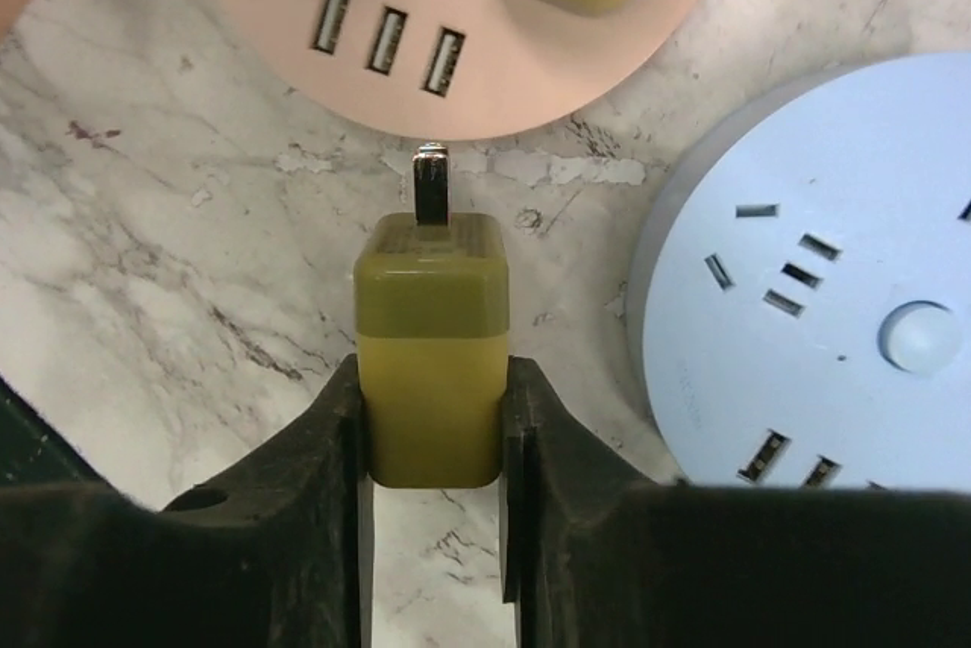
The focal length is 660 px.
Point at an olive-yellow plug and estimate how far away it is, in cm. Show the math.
Location: (430, 336)
Edge pixels: (431, 147), (431, 487)
Size in the image = 487 - 147 = 340 px
True size ≈ 6.3 cm
Distance = focal length · true size / size in the image = 660 · 6.3 / 340 = 12.2 cm
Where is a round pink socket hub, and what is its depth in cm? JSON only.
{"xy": [434, 11], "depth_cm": 12.5}
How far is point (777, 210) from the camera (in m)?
0.127
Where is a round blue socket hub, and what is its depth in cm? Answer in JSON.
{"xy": [889, 299], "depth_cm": 12.8}
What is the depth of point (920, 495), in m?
0.035
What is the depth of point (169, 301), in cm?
17.9
